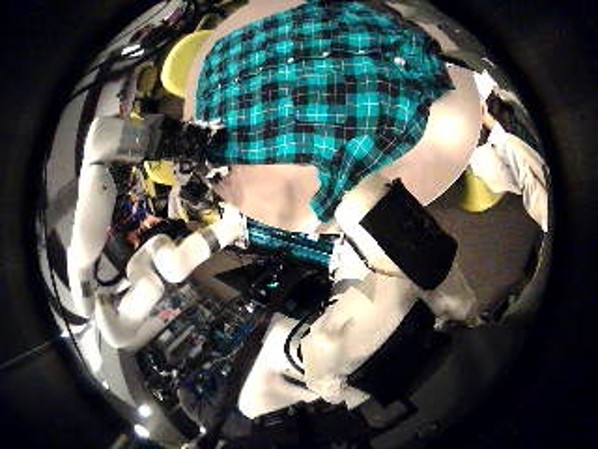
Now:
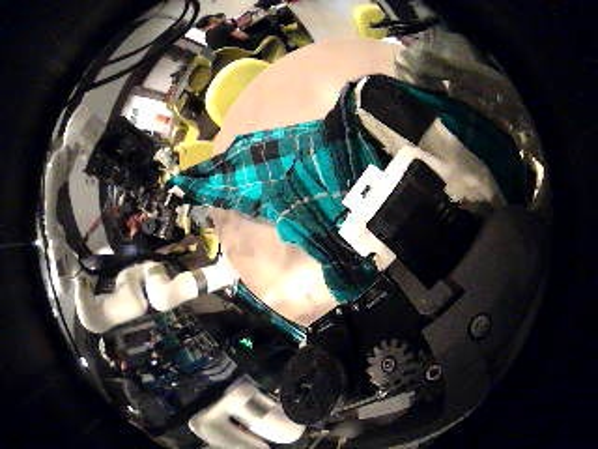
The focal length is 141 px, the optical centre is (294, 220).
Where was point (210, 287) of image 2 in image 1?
[221, 242]
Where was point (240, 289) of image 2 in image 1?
[252, 235]
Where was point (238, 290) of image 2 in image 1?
[251, 239]
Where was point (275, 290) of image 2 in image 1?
[287, 207]
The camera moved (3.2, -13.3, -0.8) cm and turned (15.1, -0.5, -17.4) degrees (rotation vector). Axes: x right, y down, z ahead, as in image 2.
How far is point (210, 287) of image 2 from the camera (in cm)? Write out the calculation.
Match in image 1: (221, 242)
Lens distortion: too large to triangulate
Depth ≈ 42.7 cm
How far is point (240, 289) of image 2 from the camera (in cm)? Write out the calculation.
Match in image 1: (252, 235)
Lens distortion: too large to triangulate
Depth ≈ 51.9 cm
